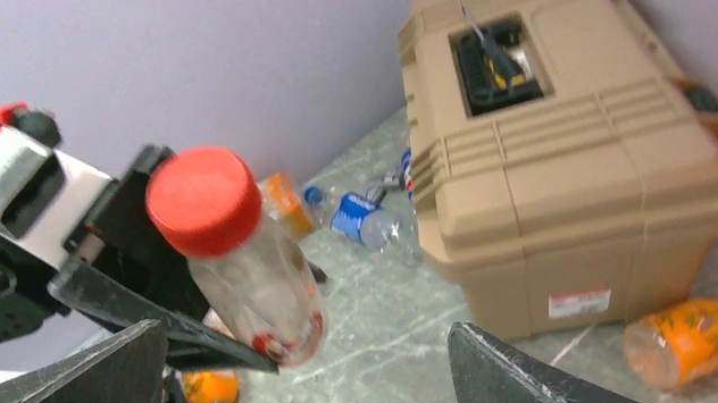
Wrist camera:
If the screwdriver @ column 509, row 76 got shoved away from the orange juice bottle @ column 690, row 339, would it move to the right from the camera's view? no
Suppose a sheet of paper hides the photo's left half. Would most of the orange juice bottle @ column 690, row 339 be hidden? no
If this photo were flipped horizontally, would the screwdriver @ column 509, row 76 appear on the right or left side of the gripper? left
